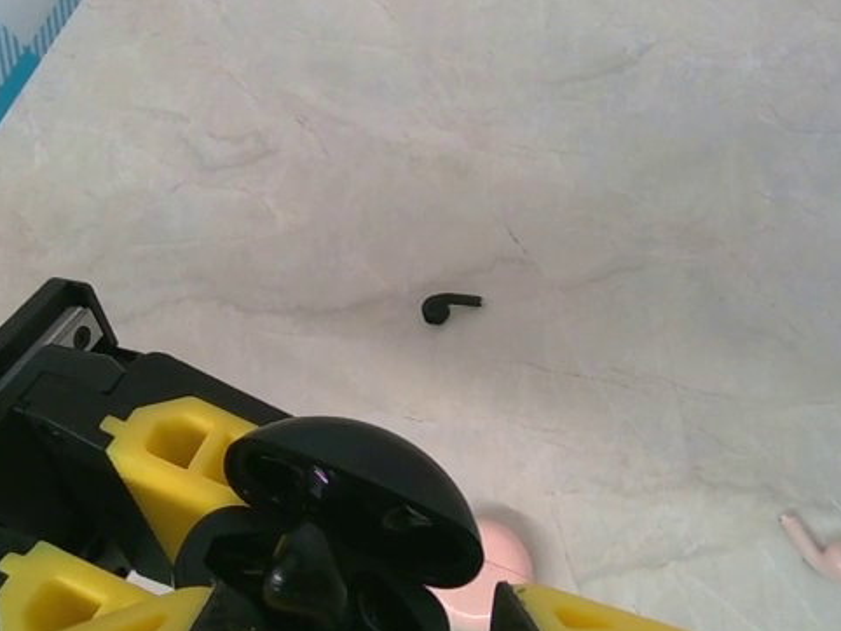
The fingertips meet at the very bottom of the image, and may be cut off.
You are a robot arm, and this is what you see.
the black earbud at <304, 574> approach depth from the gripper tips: 1.7 cm
